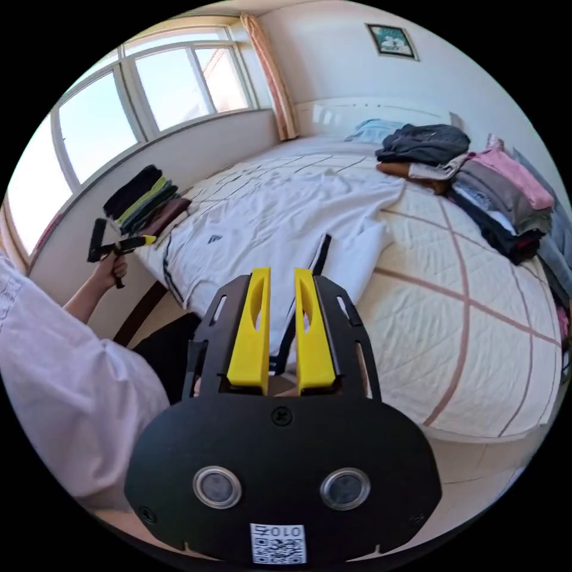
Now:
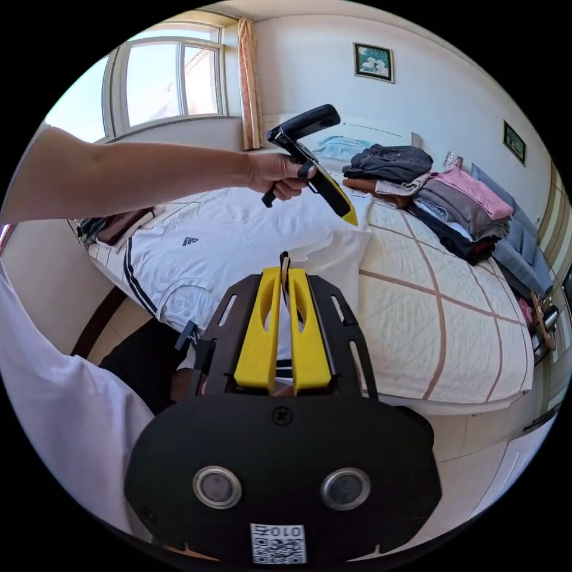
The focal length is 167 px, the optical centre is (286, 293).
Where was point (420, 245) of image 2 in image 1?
[456, 237]
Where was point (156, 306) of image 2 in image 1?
[183, 298]
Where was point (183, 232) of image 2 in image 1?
[209, 230]
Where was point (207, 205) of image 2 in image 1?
[235, 201]
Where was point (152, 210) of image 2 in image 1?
[186, 209]
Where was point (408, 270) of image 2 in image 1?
[434, 267]
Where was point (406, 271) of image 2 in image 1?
[432, 269]
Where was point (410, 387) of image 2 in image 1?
[409, 409]
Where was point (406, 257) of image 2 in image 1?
[435, 252]
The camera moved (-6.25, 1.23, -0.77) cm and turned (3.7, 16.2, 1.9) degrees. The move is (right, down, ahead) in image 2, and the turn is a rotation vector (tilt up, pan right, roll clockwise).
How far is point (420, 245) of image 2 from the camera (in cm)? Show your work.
Match in image 1: (456, 237)
Lens distortion: too large to triangulate
Estimated depth ≈ 31.4 cm
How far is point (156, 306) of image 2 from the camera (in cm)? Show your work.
Match in image 1: (183, 298)
Lens distortion: too large to triangulate
Estimated depth ≈ 28.0 cm
